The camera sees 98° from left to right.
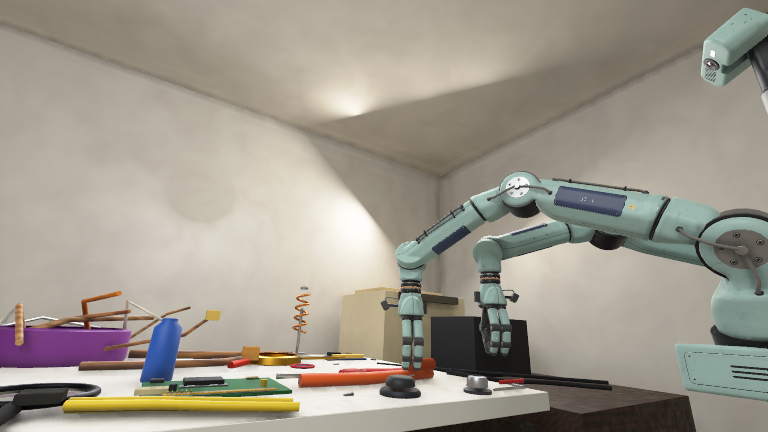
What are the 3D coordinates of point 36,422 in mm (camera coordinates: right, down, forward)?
(-552, 328, 530)

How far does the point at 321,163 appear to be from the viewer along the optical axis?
2.98 m

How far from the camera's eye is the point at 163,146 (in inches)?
91.67

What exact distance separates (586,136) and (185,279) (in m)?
2.96

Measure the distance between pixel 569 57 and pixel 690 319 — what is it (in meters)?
1.62

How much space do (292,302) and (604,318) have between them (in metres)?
2.12

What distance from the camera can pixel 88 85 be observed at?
217.8 centimetres

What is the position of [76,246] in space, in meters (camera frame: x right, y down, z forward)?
(-1.796, 0.178, 1.952)

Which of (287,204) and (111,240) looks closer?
(111,240)

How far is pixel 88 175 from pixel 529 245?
8.266 ft

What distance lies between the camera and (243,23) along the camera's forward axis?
1940 mm

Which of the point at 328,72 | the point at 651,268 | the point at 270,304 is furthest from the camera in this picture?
the point at 270,304

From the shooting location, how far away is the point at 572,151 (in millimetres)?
2487

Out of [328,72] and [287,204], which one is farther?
[287,204]

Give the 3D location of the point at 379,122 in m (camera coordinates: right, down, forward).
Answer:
(-0.038, -0.788, 2.818)

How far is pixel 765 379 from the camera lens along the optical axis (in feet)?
1.73

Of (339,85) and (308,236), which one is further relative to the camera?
(308,236)

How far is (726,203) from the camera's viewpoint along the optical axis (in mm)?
1719

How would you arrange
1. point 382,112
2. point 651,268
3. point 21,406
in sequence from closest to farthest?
point 21,406 → point 651,268 → point 382,112

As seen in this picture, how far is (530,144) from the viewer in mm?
2818

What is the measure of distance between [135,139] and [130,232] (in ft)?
2.09

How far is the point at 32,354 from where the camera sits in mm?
1054

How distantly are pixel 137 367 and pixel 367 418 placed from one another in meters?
0.84
